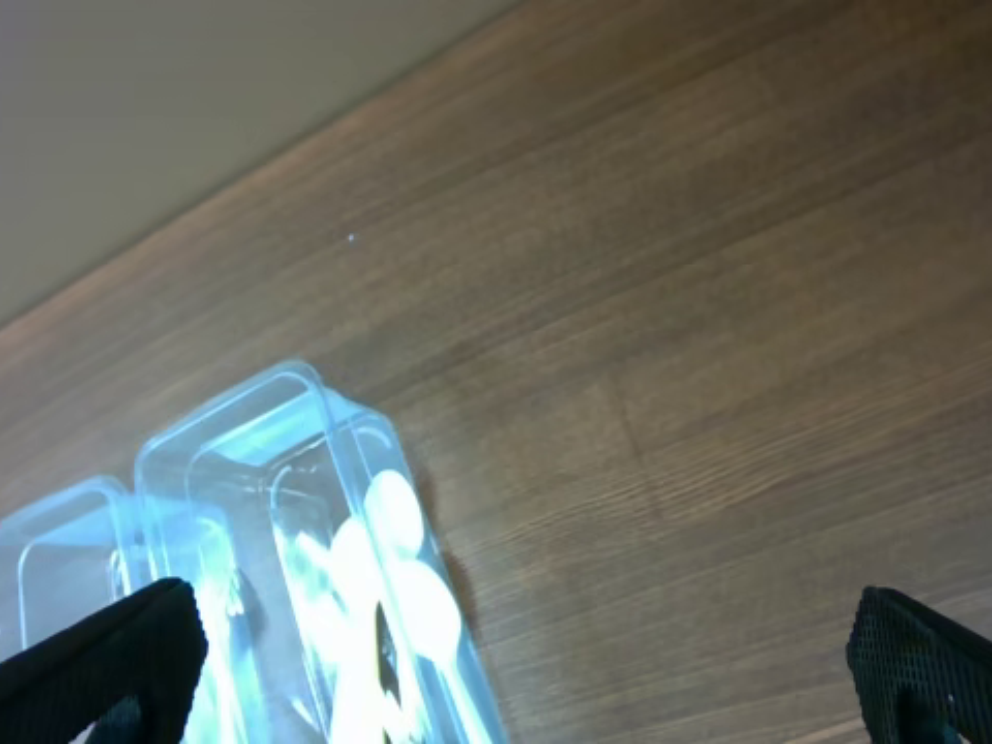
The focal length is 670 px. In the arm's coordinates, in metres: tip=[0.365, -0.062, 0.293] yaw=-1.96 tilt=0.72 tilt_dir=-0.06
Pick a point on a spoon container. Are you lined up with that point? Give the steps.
Spoon container: at (317, 447)
Spot straight below the gripper: (676, 556)
Gap right in the picture ≈ -0.239 m
Gap up in the picture ≈ 0.069 m
Picture right, in the arm's axes = (cos(yaw), sin(yaw)) = (cos(-1.96), sin(-1.96)) = (-0.379, -0.925)
Picture up, in the arm's axes = (-sin(yaw), cos(yaw)) = (0.925, -0.379)
Move = gap right × picture right + gap up × picture up = -0.239 × (-0.379, -0.925) + 0.069 × (0.925, -0.379) = (0.154, 0.195) m
Goal = tip + move = (0.365, -0.062) + (0.154, 0.195) = (0.519, 0.133) m
Length of the move = √(0.154² + 0.195²) = 0.248 m
Lined up (within 0.02 m)? 0.248 ≥ 0.02, so no
